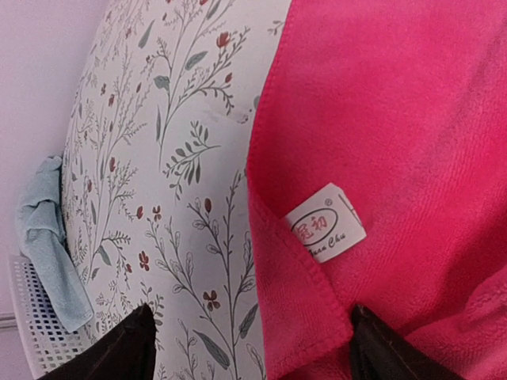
In the end effector frame, the vertical misalignment between the approach axis and the pink towel located at x=384, y=100 is 77 millimetres up.
Relative to the jaws and in their own frame, the white label located at x=326, y=225 is 30 millimetres right, 28 millimetres up and 26 millimetres forward.
Projected onto the approach axis, the distance from the fingertips to the pink towel located at x=384, y=100 comes to 36 millimetres.
Straight-line range from the fingertips to the white slatted basket located at x=50, y=346: 344 millimetres.
